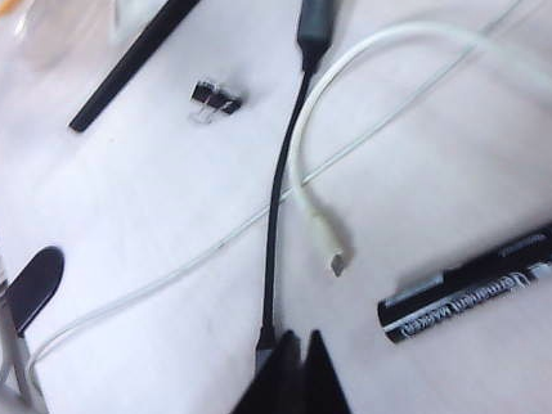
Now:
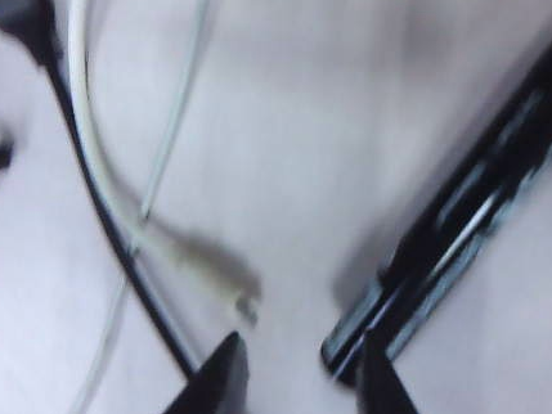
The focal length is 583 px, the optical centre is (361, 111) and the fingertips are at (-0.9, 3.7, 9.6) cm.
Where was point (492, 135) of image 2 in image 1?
out of view
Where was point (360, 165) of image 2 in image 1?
[460, 215]
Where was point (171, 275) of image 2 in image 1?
[299, 224]
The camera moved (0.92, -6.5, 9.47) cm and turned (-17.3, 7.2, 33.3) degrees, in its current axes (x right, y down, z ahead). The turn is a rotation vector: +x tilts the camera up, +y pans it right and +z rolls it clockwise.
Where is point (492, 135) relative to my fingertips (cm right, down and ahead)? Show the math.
Match in image 1: out of view, so can't triangulate
Depth ≈ 12.5 cm
Right of the camera = (x - centre x) * depth / focal length = (492 - 361) * 12.5 / 583 = 2.8 cm
Down from the camera = (y - centre y) * depth / focal length = (135 - 111) * 12.5 / 583 = 0.5 cm
Offset = (right, down, depth) - fingertips = (2.8, 0.5, 12.5) - (-0.9, 3.7, 9.6) = (3.7, -3.2, 2.9) cm
Would closing now pinch that exact spot? no
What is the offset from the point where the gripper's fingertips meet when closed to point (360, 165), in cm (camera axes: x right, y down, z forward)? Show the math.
Match in image 1: (460, 215)
Lens distortion: small
With the camera's turn undone = (460, 215) rotated by (17.3, -7.2, -33.3) degrees = (380, -3)
Disparity in y = -3 - 165 = -168 px
Pixels from centre = -3 - 111 = -114 px
Depth = (focal length * move down - pixels from centre * move ahead) / disparity = (583 * (-6.5) - (-114) * 9.47) / (-168) = (-3789.5 - (-1079.58)) / (-168) = -2709.92 / (-168) = 16.1 cm
Right of the camera = (x - centre x) * depth / focal length = (360 - 361) * 16.1 / 583 = 0.0 cm
Down from the camera = (y - centre y) * depth / focal length = (165 - 111) * 16.1 / 583 = 1.5 cm
Offset = (right, down, depth) - fingertips = (0.0, 1.5, 16.1) - (-0.9, 3.7, 9.6) = (0.9, -2.2, 6.5) cm
Would closing now pinch that exact spot? no
